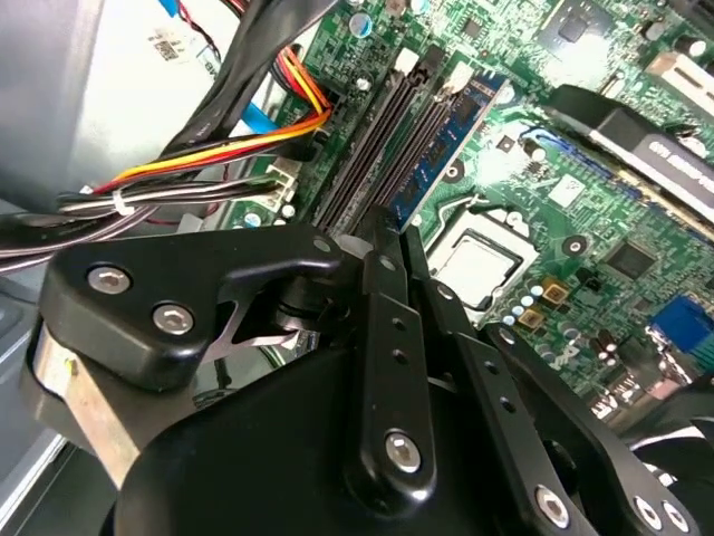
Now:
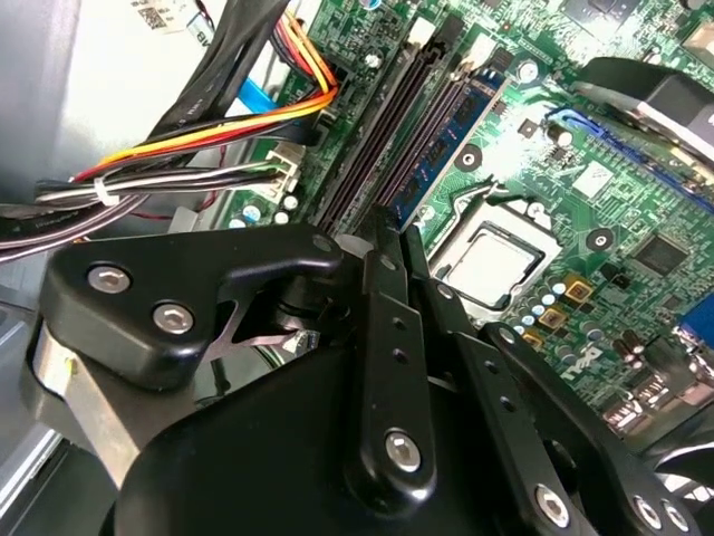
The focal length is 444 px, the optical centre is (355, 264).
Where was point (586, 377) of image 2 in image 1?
[564, 374]
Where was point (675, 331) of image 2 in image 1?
[646, 331]
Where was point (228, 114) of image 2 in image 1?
[232, 134]
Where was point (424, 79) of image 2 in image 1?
[410, 100]
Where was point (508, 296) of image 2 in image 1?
[490, 297]
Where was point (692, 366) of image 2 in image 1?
[662, 364]
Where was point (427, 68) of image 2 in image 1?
[413, 90]
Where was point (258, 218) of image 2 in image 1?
[258, 224]
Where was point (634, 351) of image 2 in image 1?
[607, 349]
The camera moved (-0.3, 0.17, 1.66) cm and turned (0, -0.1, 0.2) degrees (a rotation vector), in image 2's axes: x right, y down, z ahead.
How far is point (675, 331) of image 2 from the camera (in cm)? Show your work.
In image 1: (646, 331)
Lens distortion: small
Corrected for the turn = (646, 331) rotated by (0, 0.1, -0.2) degrees = (647, 330)
Parallax in x = 647 - 675 = -28 px
Pixels from centre = 647 - 355 = 292 px
Depth = (focal length × move right - pixels from centre × move ahead) / parallax = (444 × (-0.3) - 292 × 1.66) / (-28) = (-133.2 - 484.72) / (-28) = -617.92 / (-28) = 22.1 cm
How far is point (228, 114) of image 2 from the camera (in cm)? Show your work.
In image 1: (232, 134)
Lens distortion: small
Corrected for the turn = (232, 134) rotated by (0, 0.1, -0.2) degrees = (232, 134)
Parallax in y = 134 - 114 = 20 px
Pixels from centre = 134 - 264 = -130 px
Depth = (focal length × move down - pixels from centre × move ahead) / parallax = (444 × 0.17 - (-130) × 1.66) / 20 = (75.48 - (-215.8)) / 20 = 291.28 / 20 = 14.6 cm
